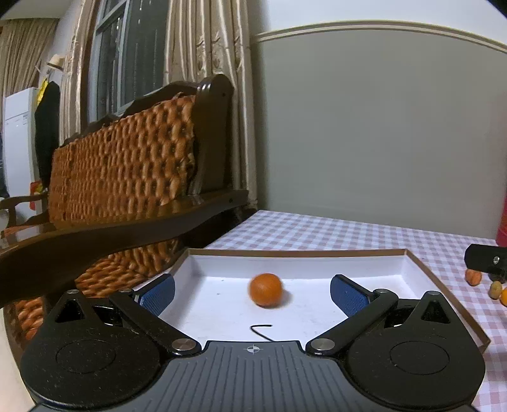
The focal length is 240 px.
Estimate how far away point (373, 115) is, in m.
0.50
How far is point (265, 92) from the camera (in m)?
0.63
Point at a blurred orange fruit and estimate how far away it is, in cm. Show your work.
Position in the image: (265, 290)
Edges: (248, 290), (282, 290)
Size in the image = 282 - 248 = 34 px
Physical size ≈ 4.0 cm
Distance from the camera = focal length * physical size / size in the image = 240 * 4.0 / 34 = 28.2 cm
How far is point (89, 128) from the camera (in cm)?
97.0
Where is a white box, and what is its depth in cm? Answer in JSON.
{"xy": [412, 269], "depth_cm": 27.5}
